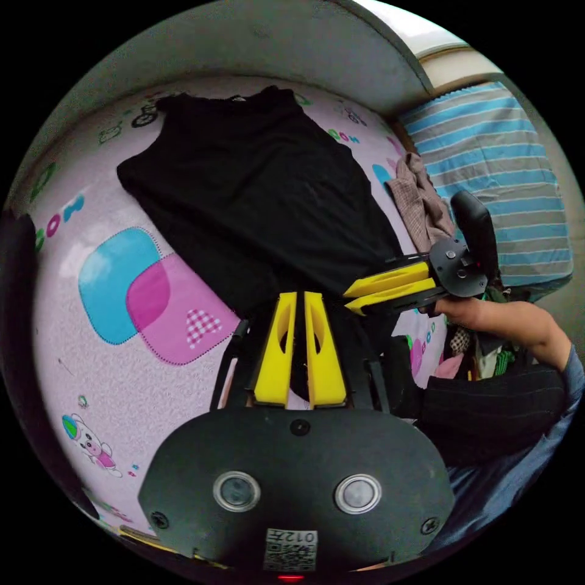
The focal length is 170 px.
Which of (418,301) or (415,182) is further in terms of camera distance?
(415,182)

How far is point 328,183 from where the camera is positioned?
276mm

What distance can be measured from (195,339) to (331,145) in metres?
0.450

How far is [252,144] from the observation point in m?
0.210

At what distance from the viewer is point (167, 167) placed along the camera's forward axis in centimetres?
15.3

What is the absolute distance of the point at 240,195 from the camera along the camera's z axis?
202 mm

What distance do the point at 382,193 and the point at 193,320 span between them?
0.500m

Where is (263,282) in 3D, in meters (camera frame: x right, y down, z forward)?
(-0.038, -0.019, 0.213)

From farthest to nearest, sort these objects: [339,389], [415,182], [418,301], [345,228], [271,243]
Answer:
[415,182]
[345,228]
[271,243]
[418,301]
[339,389]

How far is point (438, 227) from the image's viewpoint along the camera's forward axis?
0.518m

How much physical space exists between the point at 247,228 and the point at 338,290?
0.160m

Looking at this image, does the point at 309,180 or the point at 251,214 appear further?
the point at 309,180

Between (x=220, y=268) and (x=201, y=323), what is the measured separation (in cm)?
6.7

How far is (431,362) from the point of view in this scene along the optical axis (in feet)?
1.615

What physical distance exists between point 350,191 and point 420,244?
0.309m

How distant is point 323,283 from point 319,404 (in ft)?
0.662

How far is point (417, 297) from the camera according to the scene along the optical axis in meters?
0.145

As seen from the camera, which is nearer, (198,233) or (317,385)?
(317,385)

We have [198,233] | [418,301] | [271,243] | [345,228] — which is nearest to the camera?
[418,301]

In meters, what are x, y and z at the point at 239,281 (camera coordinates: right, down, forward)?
(-0.066, -0.019, 0.199)

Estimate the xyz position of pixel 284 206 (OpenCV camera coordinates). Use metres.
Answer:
(-0.014, -0.134, 0.233)

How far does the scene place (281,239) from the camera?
0.746 ft

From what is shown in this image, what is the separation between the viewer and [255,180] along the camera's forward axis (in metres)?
0.213
